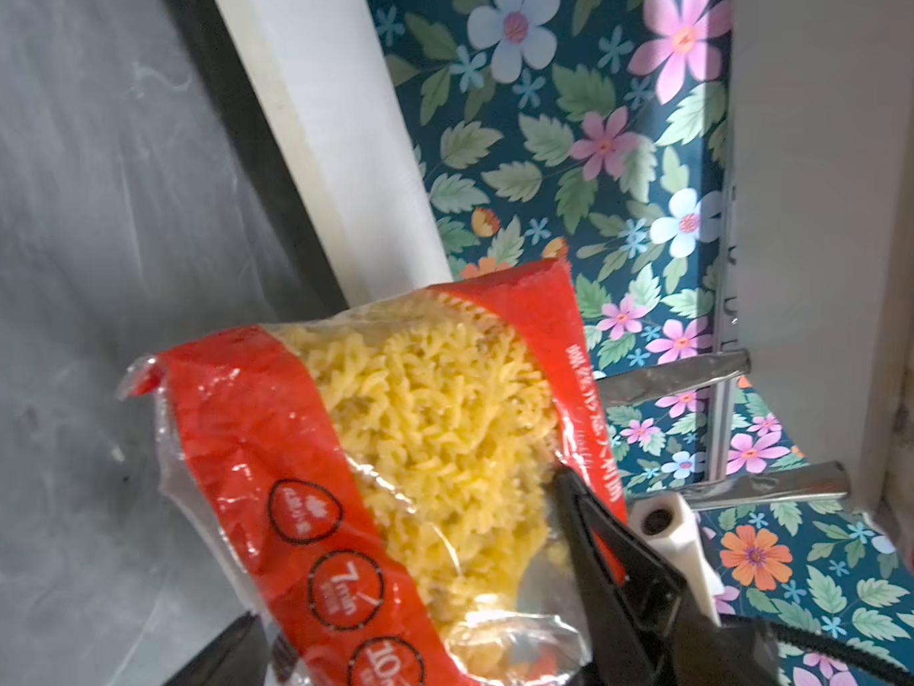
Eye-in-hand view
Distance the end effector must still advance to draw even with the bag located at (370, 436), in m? 0.059
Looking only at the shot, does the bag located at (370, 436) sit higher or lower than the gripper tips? higher
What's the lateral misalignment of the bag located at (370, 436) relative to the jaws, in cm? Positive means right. -3.2
